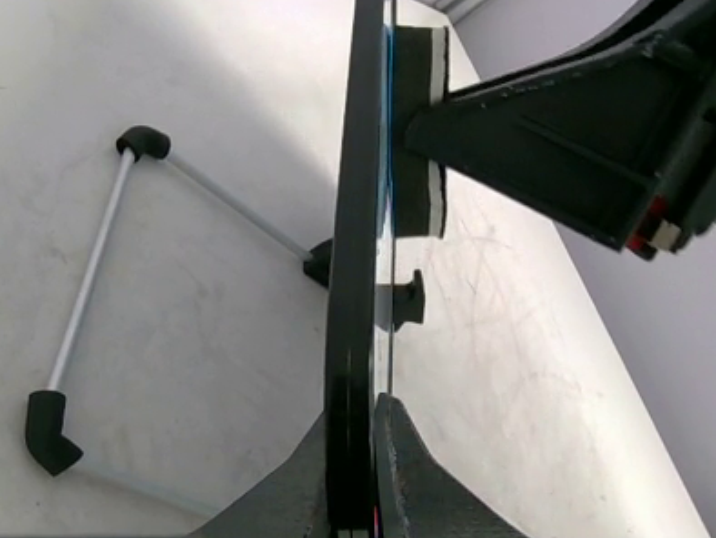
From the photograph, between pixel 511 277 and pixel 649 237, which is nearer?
pixel 649 237

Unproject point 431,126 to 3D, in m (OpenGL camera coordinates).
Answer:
(0.025, 0.048, -0.247)

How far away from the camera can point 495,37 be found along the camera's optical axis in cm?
85.0

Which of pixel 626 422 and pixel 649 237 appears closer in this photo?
pixel 649 237

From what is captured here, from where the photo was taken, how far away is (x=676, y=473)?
0.761m

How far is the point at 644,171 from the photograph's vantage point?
23.8 cm

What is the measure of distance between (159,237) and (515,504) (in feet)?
0.900

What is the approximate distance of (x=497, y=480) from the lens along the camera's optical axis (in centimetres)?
42.4

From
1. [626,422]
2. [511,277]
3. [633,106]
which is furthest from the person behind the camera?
[626,422]

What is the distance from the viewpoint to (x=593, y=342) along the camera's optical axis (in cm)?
70.8

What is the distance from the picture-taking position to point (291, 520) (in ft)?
0.271

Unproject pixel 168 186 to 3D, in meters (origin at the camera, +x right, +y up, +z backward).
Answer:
(-0.080, 0.034, -0.307)

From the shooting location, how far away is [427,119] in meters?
0.247

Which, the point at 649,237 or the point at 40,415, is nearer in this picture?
the point at 40,415

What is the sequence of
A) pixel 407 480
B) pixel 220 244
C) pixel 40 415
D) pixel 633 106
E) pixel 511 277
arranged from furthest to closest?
1. pixel 511 277
2. pixel 220 244
3. pixel 633 106
4. pixel 40 415
5. pixel 407 480

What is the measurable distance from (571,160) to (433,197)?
0.049 metres

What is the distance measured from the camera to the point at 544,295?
651 millimetres

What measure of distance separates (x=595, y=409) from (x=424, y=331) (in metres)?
0.267

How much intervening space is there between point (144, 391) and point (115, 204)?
7.5cm

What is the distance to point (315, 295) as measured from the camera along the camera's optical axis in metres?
0.357

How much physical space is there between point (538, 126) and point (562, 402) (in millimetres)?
379

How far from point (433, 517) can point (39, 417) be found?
162 millimetres

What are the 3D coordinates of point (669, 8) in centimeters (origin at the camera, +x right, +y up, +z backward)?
(11.2, 9.3, -26.1)
